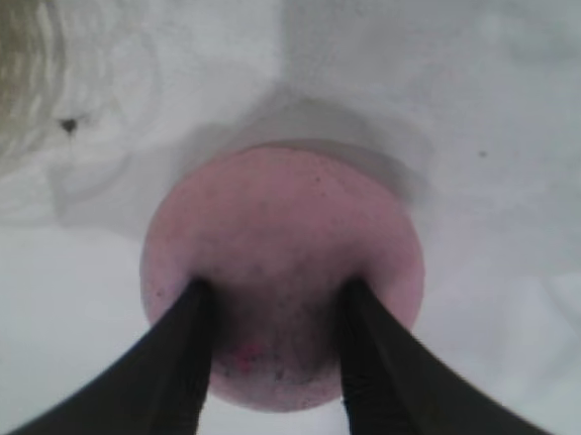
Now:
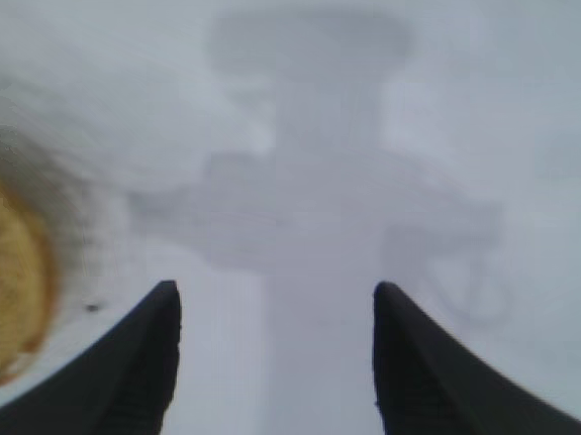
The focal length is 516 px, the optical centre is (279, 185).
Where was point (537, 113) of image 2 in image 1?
out of view
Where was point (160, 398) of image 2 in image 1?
on the gripper
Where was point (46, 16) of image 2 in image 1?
out of view
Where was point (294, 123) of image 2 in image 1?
out of view
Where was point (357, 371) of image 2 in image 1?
[520, 225]
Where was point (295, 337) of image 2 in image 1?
[411, 169]
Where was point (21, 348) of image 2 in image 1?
out of view
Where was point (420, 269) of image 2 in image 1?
out of view
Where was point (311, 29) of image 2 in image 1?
out of view
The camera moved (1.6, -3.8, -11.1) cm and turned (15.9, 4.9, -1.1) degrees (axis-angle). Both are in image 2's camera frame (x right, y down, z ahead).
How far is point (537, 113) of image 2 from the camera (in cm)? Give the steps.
In image 1: out of view, so can't triangulate
Depth by eye ≈ 23.1 cm
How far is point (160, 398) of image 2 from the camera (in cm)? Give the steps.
In image 1: it moves with the camera, so can't triangulate
Depth by eye ≈ 10.3 cm
